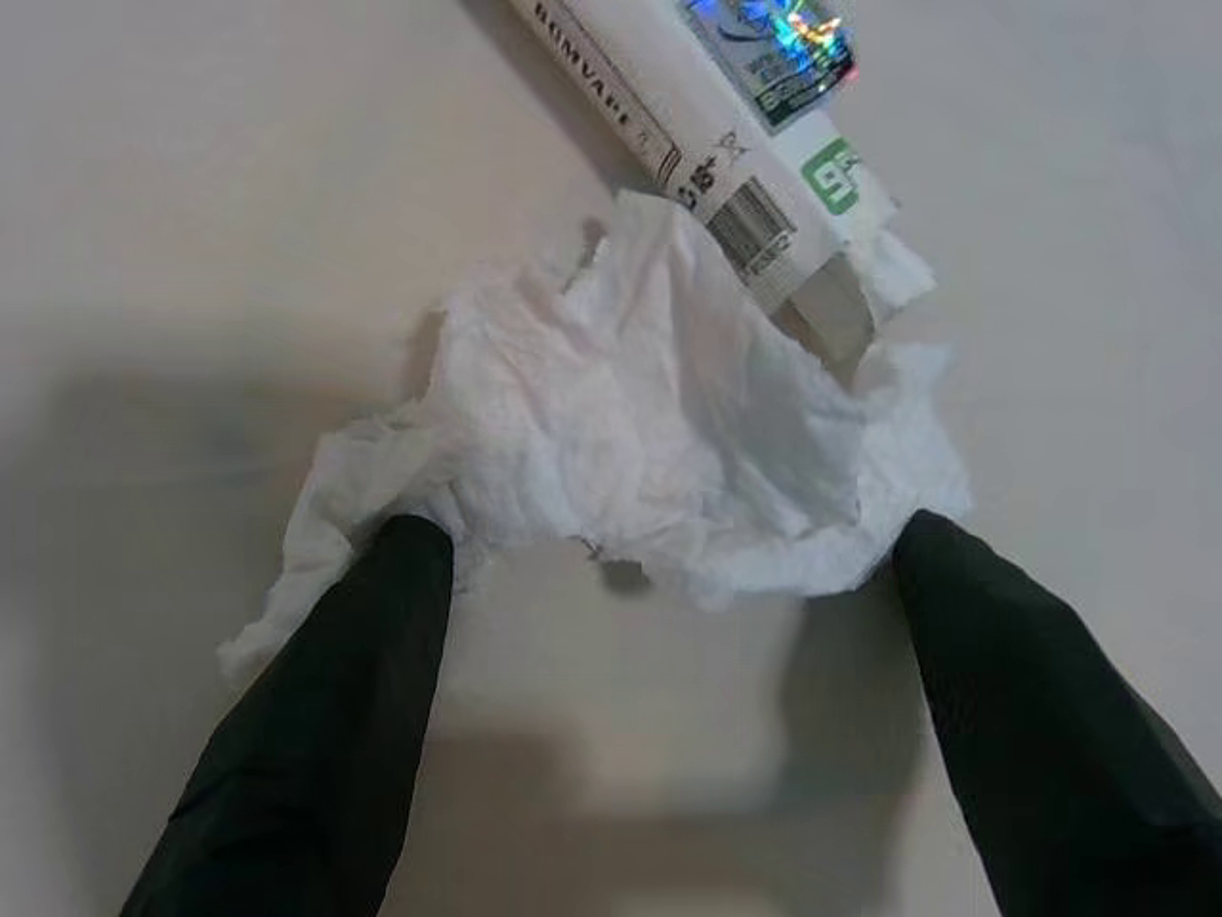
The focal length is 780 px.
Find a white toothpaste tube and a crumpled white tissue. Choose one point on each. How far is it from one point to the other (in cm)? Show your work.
White toothpaste tube: pixel (648, 115), depth ≈ 9.8 cm
Crumpled white tissue: pixel (632, 438), depth ≈ 9.6 cm
Offset in the image plane ≈ 4.1 cm
Depth offset = 9.8 − 9.6 = 0.2 cm
Total distance = √(offset in the image plane² + depth offset²) = √(4.1² + 0.2²) = 4.1 cm
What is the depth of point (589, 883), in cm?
9.1
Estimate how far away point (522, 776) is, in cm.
9.5
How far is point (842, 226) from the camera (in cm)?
9.9
